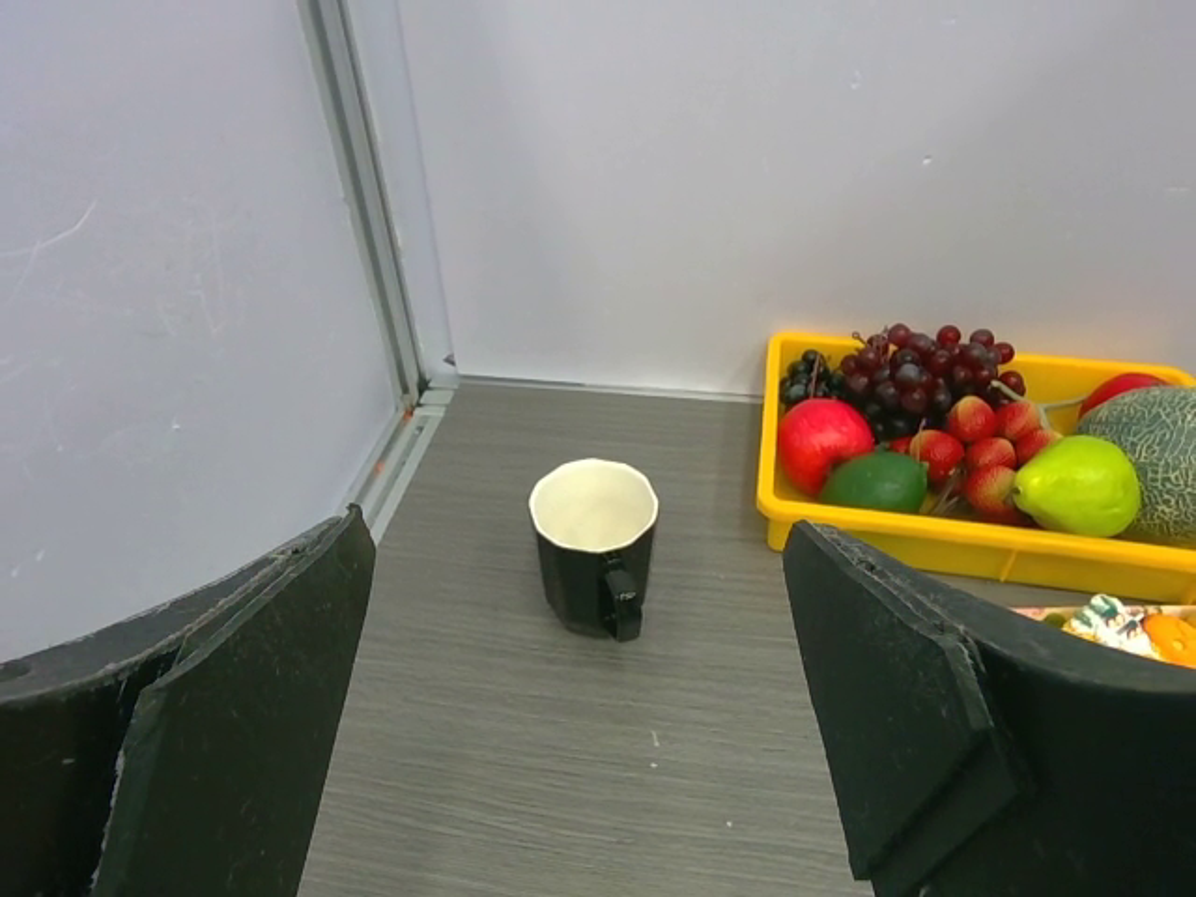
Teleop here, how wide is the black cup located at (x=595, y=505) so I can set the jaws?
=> About 72 mm
